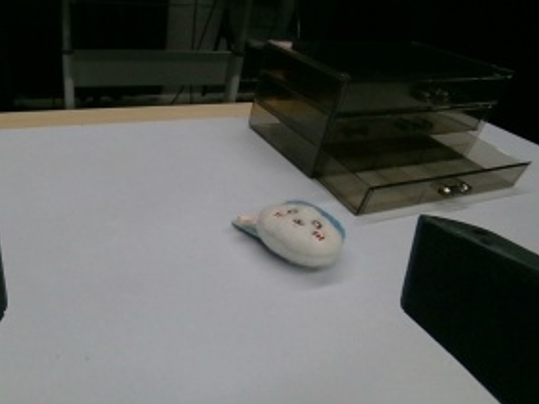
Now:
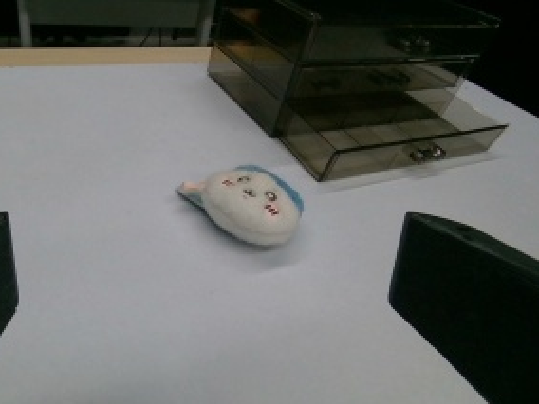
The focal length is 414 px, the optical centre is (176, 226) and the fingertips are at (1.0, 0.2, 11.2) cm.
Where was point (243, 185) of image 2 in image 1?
[292, 216]
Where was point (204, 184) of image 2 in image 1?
[257, 217]
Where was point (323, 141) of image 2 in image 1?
[358, 179]
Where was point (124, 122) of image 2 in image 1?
[182, 168]
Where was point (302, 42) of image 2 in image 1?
[335, 97]
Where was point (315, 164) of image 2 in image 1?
[352, 200]
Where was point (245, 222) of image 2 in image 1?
[296, 247]
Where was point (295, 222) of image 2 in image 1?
[339, 247]
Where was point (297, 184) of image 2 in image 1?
[338, 216]
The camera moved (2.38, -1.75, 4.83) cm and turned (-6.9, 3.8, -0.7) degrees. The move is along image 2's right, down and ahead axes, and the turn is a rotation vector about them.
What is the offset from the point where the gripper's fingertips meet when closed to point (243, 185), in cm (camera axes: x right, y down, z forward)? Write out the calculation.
In image 1: (292, 216)
Lens distortion: small
With the camera's turn undone = (292, 216) rotated by (6.9, -3.8, 0.7) degrees = (264, 168)
Disparity in x = 264 − 243 = 21 px
Pixels from centre = 264 − 176 = 88 px
Depth = (focal length × move right − pixels from centre × move ahead) ÷ disparity = (414 × 2.38 − 88 × 4.83) ÷ 21 = (985.32 − 425.04) ÷ 21 = 560.28 ÷ 21 = 26.7 cm
Right of the camera = (x − centre x) × depth ÷ focal length = (243 − 176) × 26.7 ÷ 414 = 4.3 cm
Down from the camera = (y − centre y) × depth ÷ focal length = (185 − 226) × 26.7 ÷ 414 = -2.6 cm
Offset = (right, down, depth) − fingertips = (4.3, -2.6, 26.7) − (1.0, 0.2, 11.2) = (3.3, -2.8, 15.5) cm
Would closing now pinch that exact spot? no
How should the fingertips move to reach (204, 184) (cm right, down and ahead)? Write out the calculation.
In image 1: (257, 217)
Lens distortion: small
With the camera's turn undone = (257, 217) rotated by (6.9, -3.8, 0.7) degrees = (230, 168)
Disparity in x = 230 − 204 = 26 px
Pixels from centre = 230 − 176 = 54 px
Depth = (focal length × move right − pixels from centre × move ahead) ÷ disparity = (414 × 2.38 − 54 × 4.83) ÷ 26 = (985.32 − 260.82) ÷ 26 = 724.5 ÷ 26 = 27.9 cm
Right of the camera = (x − centre x) × depth ÷ focal length = (204 − 176) × 27.9 ÷ 414 = 1.9 cm
Down from the camera = (y − centre y) × depth ÷ focal length = (184 − 226) × 27.9 ÷ 414 = -2.8 cm
Offset = (right, down, depth) − fingertips = (1.9, -2.8, 27.9) − (1.0, 0.2, 11.2) = (0.9, -3.0, 16.7) cm
Would closing now pinch that exact spot? no
